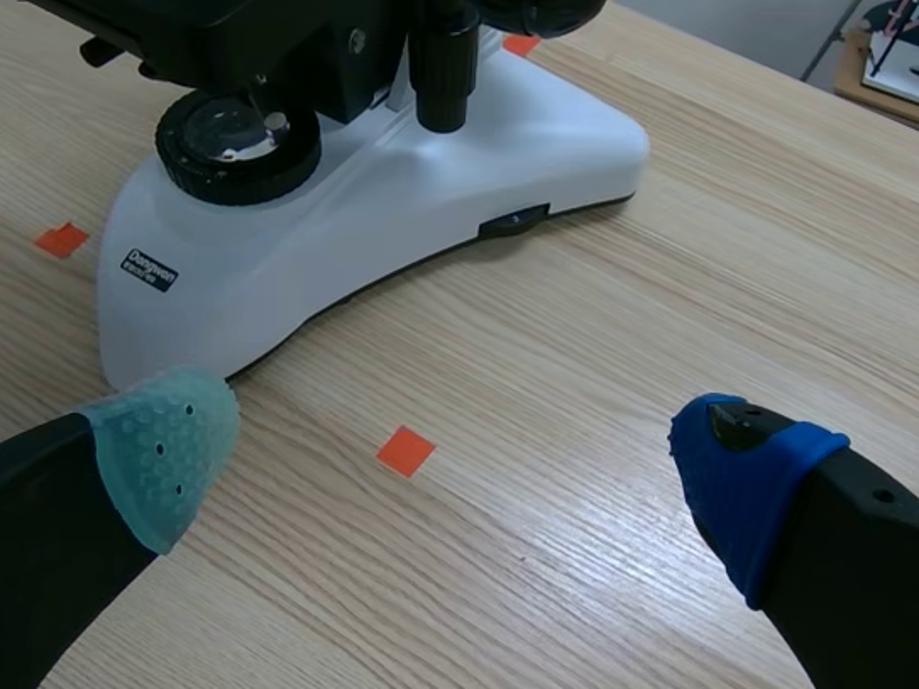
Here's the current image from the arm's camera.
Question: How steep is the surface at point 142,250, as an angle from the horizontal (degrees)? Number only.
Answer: 20

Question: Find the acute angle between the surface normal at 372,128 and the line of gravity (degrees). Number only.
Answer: 21

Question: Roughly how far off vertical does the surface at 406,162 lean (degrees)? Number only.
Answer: 58

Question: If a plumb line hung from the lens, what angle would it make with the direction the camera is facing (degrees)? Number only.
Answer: 34

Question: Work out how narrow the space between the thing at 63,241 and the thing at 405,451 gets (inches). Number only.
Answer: 7.7

